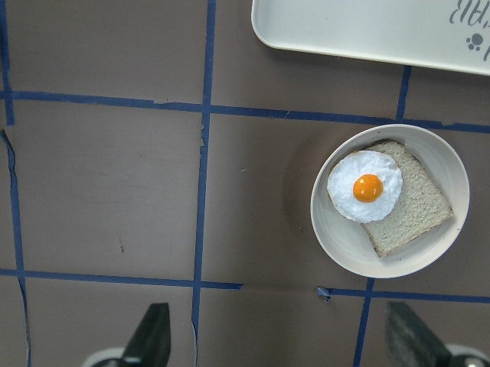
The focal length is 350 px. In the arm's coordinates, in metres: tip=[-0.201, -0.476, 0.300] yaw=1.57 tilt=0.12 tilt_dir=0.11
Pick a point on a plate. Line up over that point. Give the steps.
Plate: at (344, 245)
Spot straight below the gripper: (253, 176)
Offset right in the image ≈ 0.121 m
Offset up in the image ≈ -0.094 m
Image right, in the arm's axes = (cos(yaw), sin(yaw)) = (cos(1.57), sin(1.57)) = (0.001, 1.000)
Image up, in the arm's axes = (-sin(yaw), cos(yaw)) = (-1.000, 0.001)
Move = offset right · image right + offset up · image up = 0.121 · (0.001, 1.000) + (-0.094) · (-1.000, 0.001) = (0.094, 0.121) m
New position = tip + move = (-0.201, -0.476) + (0.094, 0.121) = (-0.107, -0.355) m
Distance to move = √(0.094² + 0.121²) = 0.153 m
Lined up already (within 0.02 m)? 0.153 ≥ 0.02, so no
